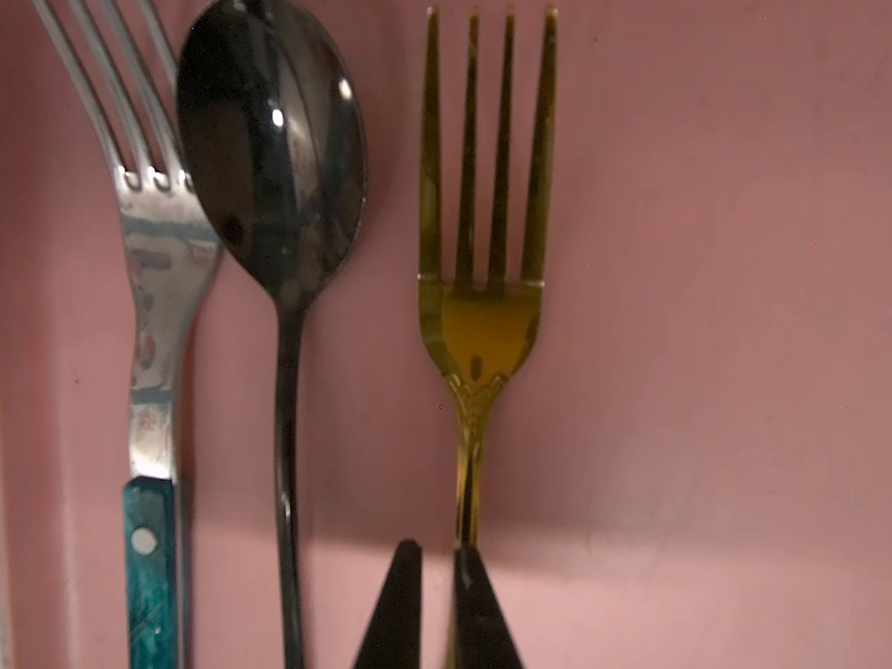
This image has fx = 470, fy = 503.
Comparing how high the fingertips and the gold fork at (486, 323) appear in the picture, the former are lower.
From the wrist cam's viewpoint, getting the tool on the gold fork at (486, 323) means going up.
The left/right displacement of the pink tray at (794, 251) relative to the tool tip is 7 cm right.
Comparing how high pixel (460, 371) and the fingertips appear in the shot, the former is higher.
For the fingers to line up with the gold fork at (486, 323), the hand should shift 1 cm right.
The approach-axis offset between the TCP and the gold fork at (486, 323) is 2 cm.
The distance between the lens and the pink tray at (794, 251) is 10 cm.
